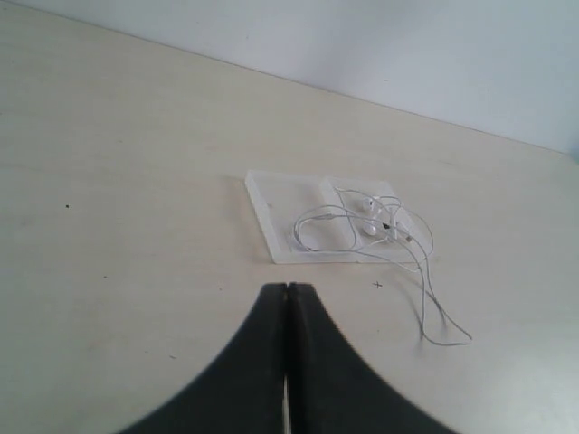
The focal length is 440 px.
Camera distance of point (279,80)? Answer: ~0.671 m
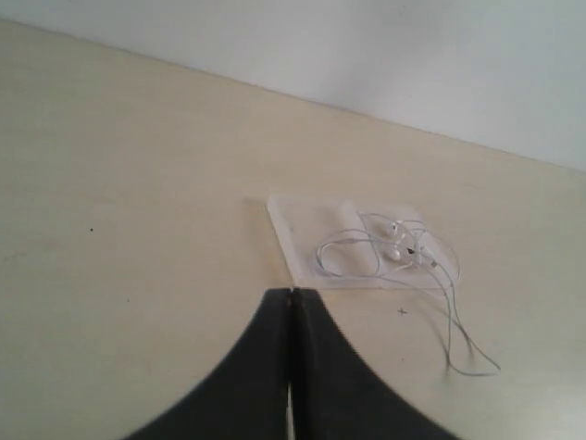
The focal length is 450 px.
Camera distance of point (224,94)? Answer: ~0.601 m
